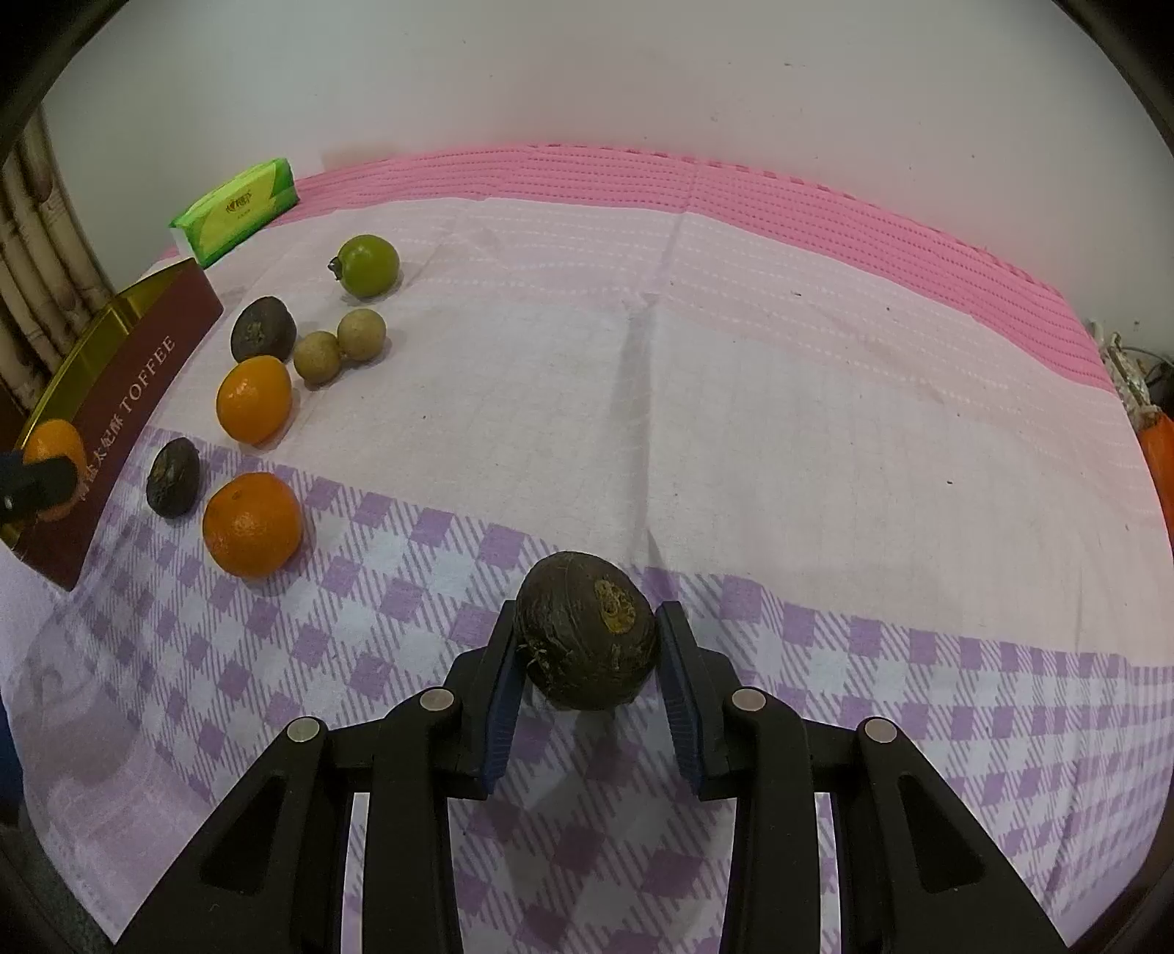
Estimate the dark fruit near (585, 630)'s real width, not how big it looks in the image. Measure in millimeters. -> 32 mm wide.
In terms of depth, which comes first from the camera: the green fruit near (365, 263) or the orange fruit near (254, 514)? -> The orange fruit is nearer.
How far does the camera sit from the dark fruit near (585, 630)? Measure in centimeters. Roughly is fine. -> The camera is 10 cm from the dark fruit near (585, 630).
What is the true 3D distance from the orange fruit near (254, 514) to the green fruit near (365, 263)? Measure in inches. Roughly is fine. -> Approximately 6 in.
